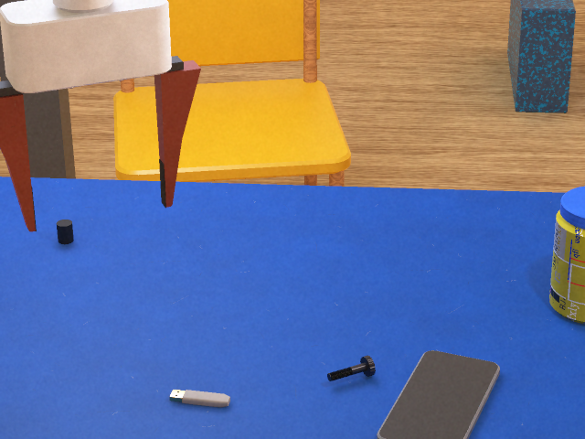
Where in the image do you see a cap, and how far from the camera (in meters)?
(65, 231), 1.573 meters

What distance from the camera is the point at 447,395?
1300 millimetres

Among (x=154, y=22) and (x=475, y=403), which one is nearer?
(x=154, y=22)

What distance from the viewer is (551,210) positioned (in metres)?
1.64

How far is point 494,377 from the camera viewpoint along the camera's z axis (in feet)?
4.36

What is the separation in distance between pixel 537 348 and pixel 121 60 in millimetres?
592

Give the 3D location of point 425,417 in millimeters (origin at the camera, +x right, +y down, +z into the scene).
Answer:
(116, 173, 1270)

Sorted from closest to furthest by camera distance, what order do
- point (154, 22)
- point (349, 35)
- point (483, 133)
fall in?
point (154, 22) → point (483, 133) → point (349, 35)

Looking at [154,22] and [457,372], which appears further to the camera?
[457,372]

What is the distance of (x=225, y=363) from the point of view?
1365 mm

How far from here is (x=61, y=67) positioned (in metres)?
0.95

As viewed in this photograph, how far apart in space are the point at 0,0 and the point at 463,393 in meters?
2.01

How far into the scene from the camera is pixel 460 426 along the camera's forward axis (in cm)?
125.8

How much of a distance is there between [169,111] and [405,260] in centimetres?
58.2

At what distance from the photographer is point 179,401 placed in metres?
1.31

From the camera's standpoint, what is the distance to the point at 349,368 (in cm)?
133.3

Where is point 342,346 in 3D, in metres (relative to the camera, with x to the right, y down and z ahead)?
(0.048, 0.121, 1.391)

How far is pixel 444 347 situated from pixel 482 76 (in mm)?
2981
